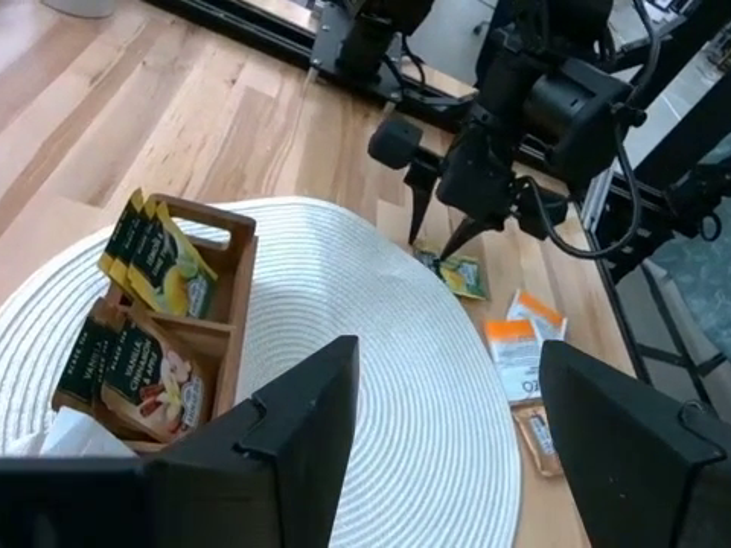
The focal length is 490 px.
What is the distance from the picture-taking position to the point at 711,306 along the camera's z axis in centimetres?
219.9

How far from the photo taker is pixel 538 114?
0.370 meters

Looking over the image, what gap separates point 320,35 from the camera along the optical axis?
677 mm

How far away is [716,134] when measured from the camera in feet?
6.866

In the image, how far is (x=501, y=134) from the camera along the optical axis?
412mm

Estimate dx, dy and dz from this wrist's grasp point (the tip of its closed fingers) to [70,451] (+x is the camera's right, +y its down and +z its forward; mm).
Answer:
(-144, 54, 110)

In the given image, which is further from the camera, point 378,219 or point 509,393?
point 378,219

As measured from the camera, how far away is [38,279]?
13.37 inches

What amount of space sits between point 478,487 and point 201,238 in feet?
0.887

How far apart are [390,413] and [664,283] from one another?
98.61 inches

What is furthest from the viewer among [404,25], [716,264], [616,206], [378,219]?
[716,264]

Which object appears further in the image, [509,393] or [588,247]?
[588,247]

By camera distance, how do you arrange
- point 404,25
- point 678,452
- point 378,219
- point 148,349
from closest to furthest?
1. point 678,452
2. point 148,349
3. point 378,219
4. point 404,25

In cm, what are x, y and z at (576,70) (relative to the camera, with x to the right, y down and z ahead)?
(16.1, -15.5, 36.2)

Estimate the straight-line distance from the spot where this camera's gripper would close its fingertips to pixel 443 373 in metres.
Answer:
0.317

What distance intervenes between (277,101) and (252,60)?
7.7 centimetres

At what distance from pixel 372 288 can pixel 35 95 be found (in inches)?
12.86

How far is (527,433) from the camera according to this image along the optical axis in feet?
1.329

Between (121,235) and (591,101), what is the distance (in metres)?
0.325

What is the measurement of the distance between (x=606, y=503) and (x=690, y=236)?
3.022 feet

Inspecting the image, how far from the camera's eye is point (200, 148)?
479mm

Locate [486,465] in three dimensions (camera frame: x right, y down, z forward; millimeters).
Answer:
(95, 148, 373)

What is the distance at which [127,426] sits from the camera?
0.253 metres

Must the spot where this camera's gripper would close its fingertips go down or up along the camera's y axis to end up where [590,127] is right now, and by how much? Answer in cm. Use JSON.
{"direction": "up", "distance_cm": 12.7}

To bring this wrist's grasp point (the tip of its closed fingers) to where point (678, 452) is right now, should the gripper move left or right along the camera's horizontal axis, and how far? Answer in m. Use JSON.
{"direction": "right", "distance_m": 0.018}

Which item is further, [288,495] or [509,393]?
[509,393]

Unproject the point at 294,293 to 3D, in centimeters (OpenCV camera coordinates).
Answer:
(-5.6, 1.6, 41.0)
